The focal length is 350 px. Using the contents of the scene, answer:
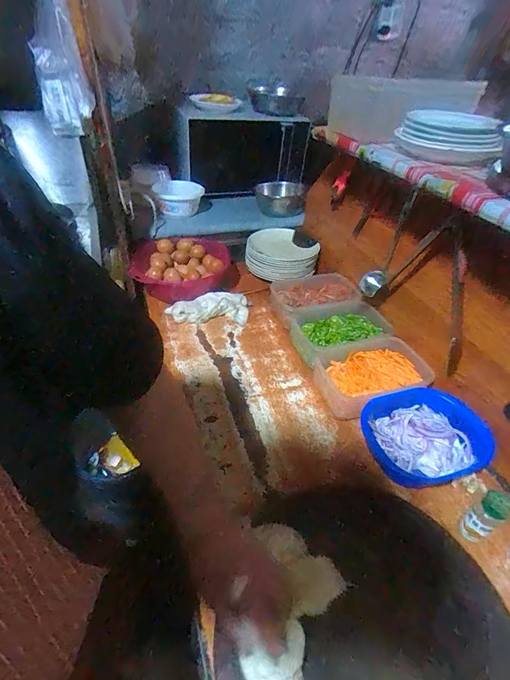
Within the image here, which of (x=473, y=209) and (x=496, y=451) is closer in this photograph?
(x=473, y=209)

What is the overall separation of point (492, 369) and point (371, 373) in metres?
0.226

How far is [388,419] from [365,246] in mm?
523

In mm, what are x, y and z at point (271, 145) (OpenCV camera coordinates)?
(63, -731, 1318)

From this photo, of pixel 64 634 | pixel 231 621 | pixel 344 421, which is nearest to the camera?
pixel 64 634

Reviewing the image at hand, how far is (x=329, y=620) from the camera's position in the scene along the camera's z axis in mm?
420

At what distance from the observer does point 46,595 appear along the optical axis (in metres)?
0.222

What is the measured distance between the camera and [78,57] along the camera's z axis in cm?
65.2

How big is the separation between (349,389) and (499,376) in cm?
26.1

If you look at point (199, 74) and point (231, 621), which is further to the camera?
point (199, 74)

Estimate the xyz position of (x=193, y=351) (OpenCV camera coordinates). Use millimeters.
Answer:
(-149, 28, 855)

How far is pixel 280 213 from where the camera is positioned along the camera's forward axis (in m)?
1.195

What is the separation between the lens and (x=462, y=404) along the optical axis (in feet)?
2.182

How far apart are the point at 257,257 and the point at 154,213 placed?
1.113 feet

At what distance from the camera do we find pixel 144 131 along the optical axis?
4.327ft

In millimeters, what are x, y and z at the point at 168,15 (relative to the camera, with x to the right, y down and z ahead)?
(-271, -1021, 1099)

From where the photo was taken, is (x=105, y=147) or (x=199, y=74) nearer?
(x=105, y=147)

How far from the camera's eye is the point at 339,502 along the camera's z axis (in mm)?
568

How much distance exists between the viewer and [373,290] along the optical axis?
2.809ft

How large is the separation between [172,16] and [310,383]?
1231mm

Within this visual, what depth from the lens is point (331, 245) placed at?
1109 mm

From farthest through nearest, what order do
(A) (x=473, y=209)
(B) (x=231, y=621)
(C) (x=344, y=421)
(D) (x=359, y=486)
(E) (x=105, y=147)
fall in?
(E) (x=105, y=147) > (C) (x=344, y=421) > (D) (x=359, y=486) > (A) (x=473, y=209) > (B) (x=231, y=621)

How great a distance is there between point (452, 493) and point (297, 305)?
51.7 cm
